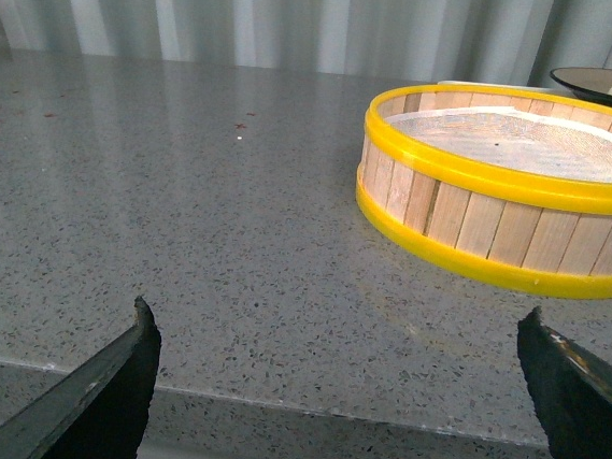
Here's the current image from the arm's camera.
Operator: Given point column 392, row 238 and point column 153, row 70, return the one closer to the camera.
Options: point column 153, row 70 | point column 392, row 238
Robot: point column 392, row 238
Operator: Which is the more distant of point column 473, row 243 and point column 496, row 108?
Options: point column 496, row 108 | point column 473, row 243
Robot: point column 496, row 108
Operator: Depth to point column 358, row 303, please.
Options: 17.6 inches | 8.8 inches | 12.4 inches | 24.8 inches
Robot: 8.8 inches
